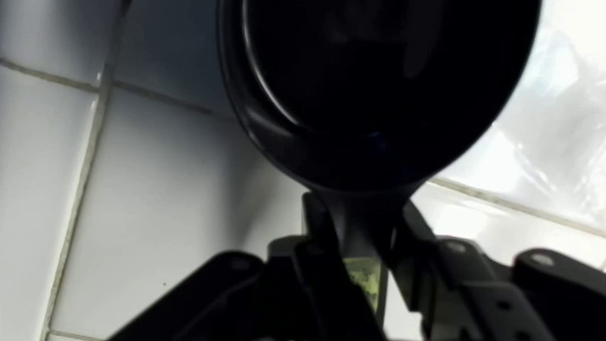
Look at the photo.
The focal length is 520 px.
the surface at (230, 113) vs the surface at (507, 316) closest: surface at (507, 316)
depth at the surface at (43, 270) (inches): 7.5
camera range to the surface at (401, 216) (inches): 6.0
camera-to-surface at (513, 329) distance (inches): 3.7
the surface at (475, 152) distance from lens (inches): 7.8
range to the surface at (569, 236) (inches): 8.9
